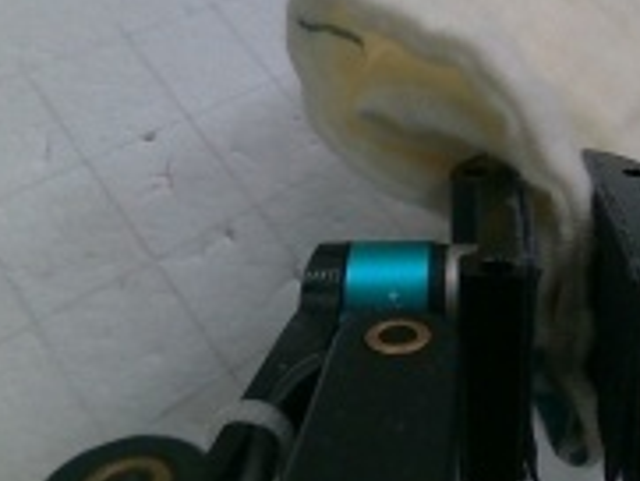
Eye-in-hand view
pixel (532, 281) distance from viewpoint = 7.8 centimeters
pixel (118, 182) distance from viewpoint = 14.6 centimeters
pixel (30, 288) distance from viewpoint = 13.5 centimeters
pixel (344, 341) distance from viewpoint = 7.2 centimeters
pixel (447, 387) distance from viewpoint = 6.4 centimeters
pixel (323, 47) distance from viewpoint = 11.7 centimeters
